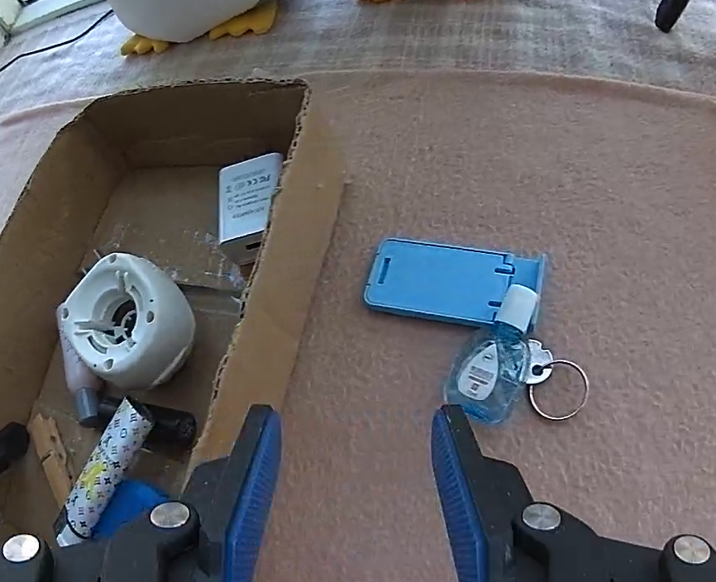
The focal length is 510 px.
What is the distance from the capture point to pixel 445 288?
22.1 cm

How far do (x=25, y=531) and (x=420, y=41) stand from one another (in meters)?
0.384

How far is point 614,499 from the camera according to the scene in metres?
0.172

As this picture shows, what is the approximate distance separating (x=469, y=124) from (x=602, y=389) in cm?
15.4

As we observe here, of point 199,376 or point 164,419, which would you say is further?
point 199,376

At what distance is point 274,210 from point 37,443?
182 mm

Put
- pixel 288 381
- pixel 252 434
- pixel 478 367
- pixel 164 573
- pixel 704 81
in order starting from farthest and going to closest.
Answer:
pixel 704 81 > pixel 288 381 > pixel 478 367 > pixel 252 434 > pixel 164 573

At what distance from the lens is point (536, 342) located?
8.09 inches

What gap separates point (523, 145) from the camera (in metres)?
0.249

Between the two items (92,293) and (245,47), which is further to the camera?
(245,47)

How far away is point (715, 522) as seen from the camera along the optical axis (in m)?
0.155

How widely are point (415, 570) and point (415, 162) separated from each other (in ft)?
0.638

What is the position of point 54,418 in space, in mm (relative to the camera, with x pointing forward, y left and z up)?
(241, 168, -71)

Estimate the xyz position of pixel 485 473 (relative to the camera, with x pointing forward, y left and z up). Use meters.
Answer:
(0.091, -0.024, -0.035)

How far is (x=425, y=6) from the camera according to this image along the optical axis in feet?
1.043

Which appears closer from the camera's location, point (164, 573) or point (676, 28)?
point (164, 573)

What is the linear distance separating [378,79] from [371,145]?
5.3cm

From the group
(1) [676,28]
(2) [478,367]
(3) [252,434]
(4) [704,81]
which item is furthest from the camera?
(1) [676,28]

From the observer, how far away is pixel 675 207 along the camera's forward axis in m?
0.214

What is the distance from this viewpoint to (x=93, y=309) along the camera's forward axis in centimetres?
20.8

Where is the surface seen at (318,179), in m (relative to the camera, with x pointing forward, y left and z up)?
(0.222, 0.017, 0.049)

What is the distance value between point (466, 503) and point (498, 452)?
0.118 meters

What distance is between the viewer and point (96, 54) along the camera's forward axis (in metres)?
0.409
